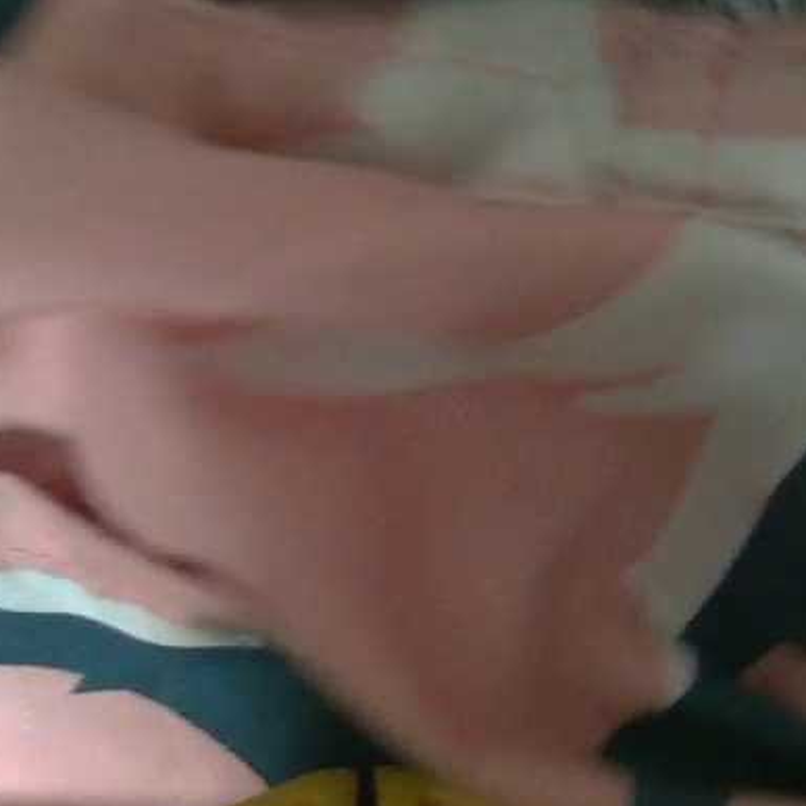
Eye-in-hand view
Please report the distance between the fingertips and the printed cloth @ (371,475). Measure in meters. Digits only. 0.043
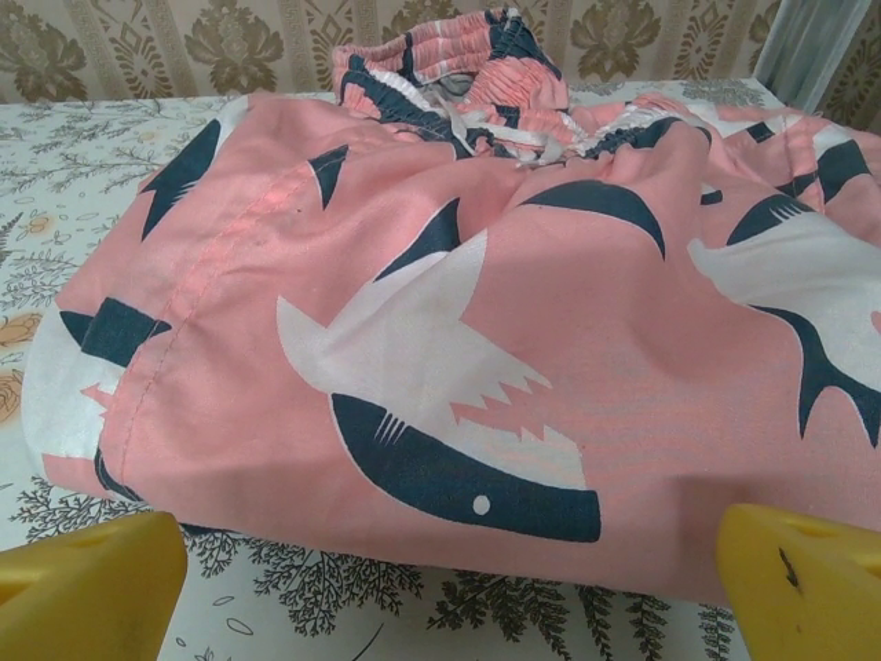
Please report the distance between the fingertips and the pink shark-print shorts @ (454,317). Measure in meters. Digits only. 0.056
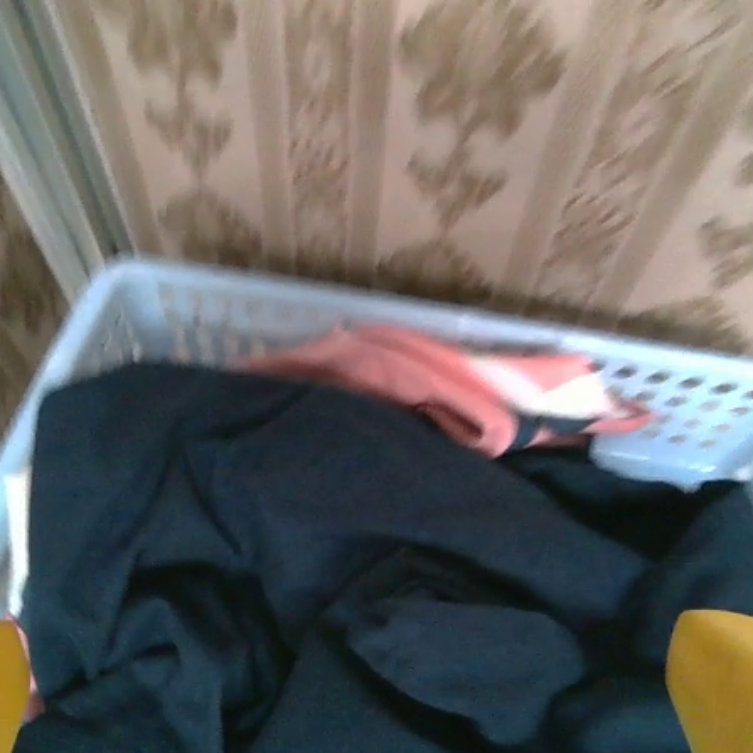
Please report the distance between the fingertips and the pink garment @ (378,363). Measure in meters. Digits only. 0.209
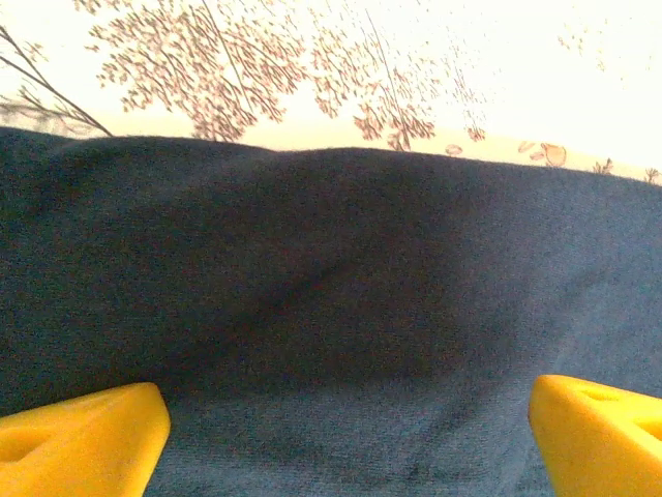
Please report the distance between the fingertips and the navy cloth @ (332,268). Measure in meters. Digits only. 0.031
